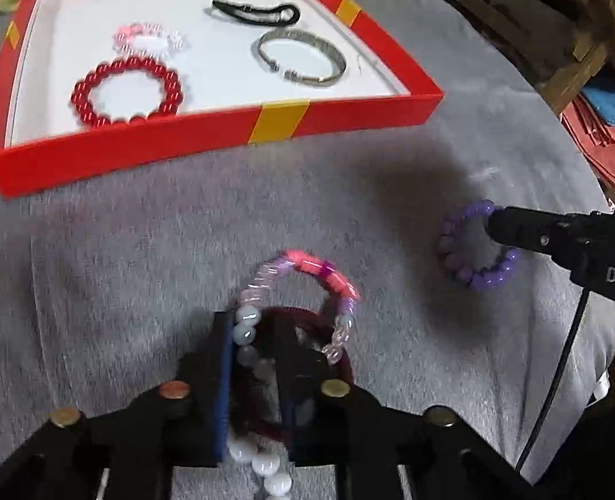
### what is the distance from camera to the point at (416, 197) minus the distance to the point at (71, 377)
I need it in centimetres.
roughly 9.4 cm

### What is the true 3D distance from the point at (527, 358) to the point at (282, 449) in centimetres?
roughly 15.1 cm

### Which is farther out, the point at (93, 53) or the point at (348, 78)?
the point at (348, 78)

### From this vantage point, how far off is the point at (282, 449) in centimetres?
roughly 11.3 cm

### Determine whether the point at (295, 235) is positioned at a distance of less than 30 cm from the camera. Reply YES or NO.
YES

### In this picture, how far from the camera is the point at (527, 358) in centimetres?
roughly 17.1 cm

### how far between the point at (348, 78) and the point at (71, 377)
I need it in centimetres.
roughly 23.9 cm

